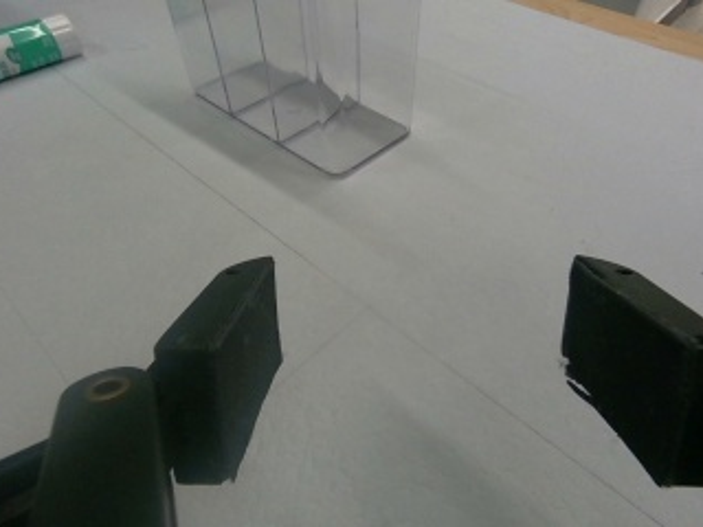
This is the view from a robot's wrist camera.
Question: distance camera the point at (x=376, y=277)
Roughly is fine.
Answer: 19 centimeters

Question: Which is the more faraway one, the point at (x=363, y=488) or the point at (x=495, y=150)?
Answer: the point at (x=495, y=150)

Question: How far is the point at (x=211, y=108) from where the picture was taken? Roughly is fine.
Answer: 28 centimeters

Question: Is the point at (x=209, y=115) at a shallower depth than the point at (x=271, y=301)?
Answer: nope

